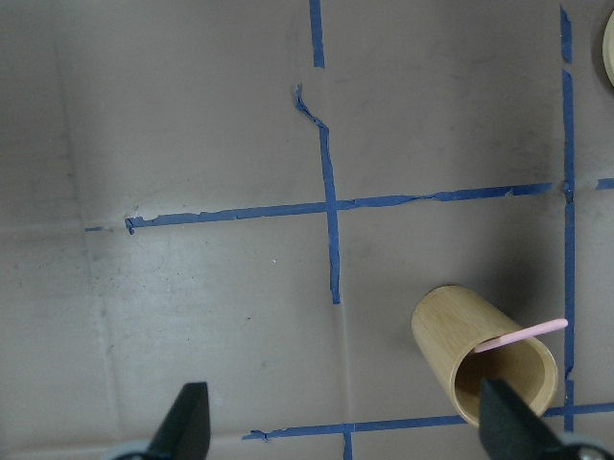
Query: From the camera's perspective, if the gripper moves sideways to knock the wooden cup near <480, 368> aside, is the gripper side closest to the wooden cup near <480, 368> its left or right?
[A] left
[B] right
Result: B
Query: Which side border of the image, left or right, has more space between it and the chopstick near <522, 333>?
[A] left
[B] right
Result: A
